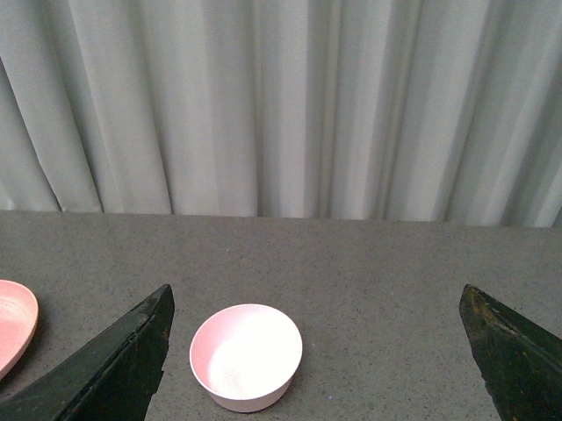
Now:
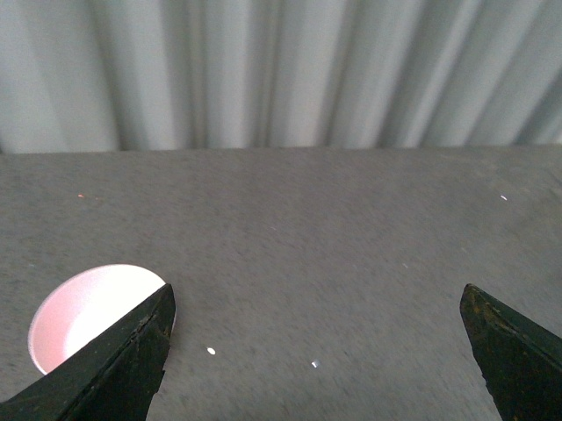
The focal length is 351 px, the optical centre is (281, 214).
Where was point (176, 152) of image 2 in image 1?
[305, 219]
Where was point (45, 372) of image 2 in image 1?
[198, 382]
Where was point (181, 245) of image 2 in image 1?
[306, 298]
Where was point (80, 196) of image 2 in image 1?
[227, 250]
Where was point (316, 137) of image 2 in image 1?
[435, 212]
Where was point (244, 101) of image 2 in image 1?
[367, 178]
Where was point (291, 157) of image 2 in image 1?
[410, 230]
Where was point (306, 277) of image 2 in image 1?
[425, 343]
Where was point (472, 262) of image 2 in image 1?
out of view
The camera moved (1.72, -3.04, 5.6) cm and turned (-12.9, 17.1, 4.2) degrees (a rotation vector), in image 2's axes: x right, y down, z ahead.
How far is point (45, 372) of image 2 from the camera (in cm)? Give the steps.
Match in image 1: (198, 382)
Lens distortion: small
Corrected for the turn = (198, 382) rotated by (12.9, -17.1, -4.2) degrees = (99, 315)
Parallax in y = 315 - 372 = -57 px
Pixels from centre = 315 - 214 = 101 px
Depth = (focal length · move down - pixels from centre · move ahead) / parallax = (351 · (-3.04) - 101 · 5.6) / (-57) = (-1067.04 - 565.6) / (-57) = -1632.64 / (-57) = 28.6 cm
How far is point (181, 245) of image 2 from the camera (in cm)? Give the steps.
Match in image 1: (306, 298)
Lens distortion: small
Corrected for the turn = (306, 298) rotated by (12.9, -17.1, -4.2) degrees = (203, 220)
Parallax in y = 220 - 245 = -25 px
Pixels from centre = 220 - 214 = 6 px
Depth = (focal length · move down - pixels from centre · move ahead) / parallax = (351 · (-3.04) - 6 · 5.6) / (-25) = (-1067.04 - 33.6) / (-25) = -1100.64 / (-25) = 44.0 cm
